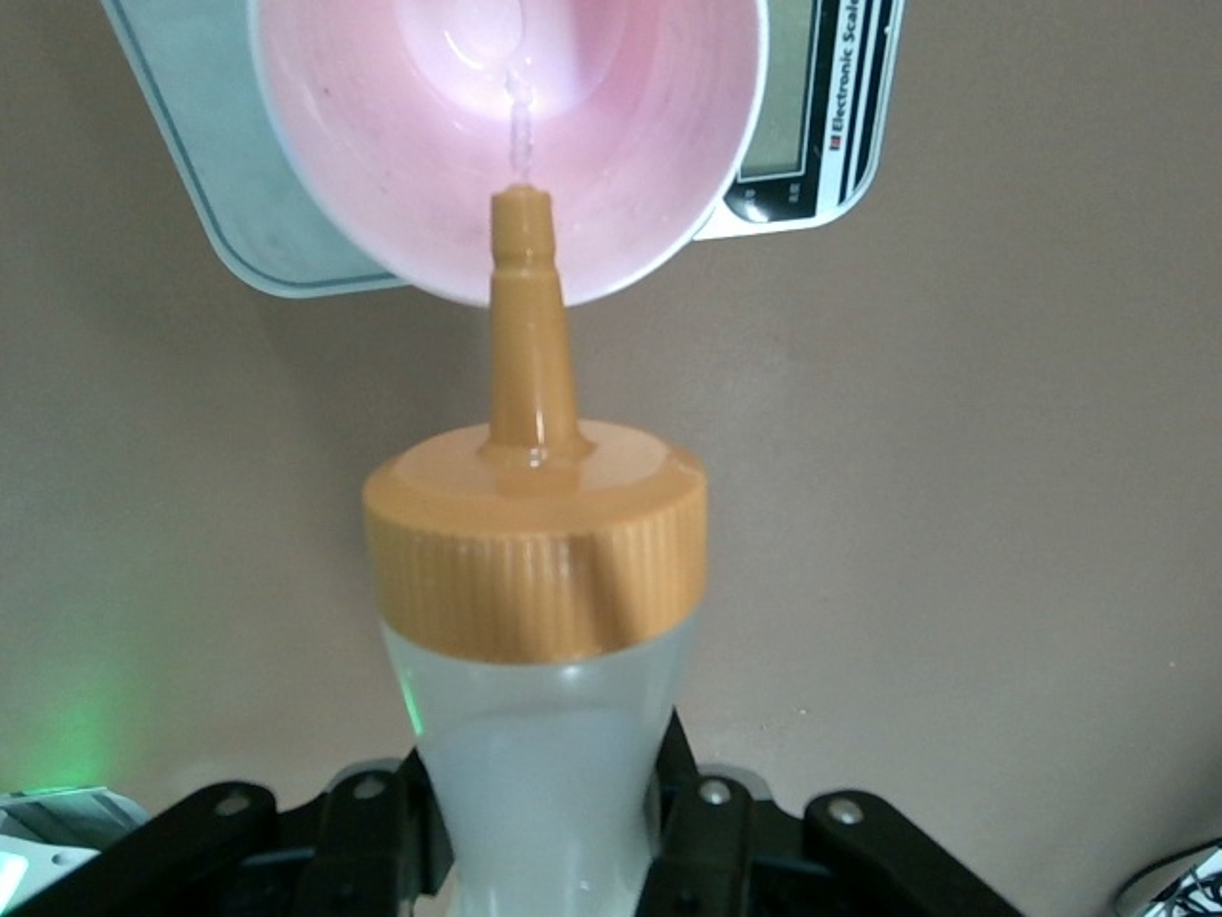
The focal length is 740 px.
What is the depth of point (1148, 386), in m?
0.334
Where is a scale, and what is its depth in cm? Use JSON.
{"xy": [808, 167], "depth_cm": 23.1}
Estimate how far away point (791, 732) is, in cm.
50.3
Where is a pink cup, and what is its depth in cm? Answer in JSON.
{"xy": [388, 96], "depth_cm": 15.3}
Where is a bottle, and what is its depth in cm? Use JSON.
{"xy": [537, 533], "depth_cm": 8.4}
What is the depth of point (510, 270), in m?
0.104
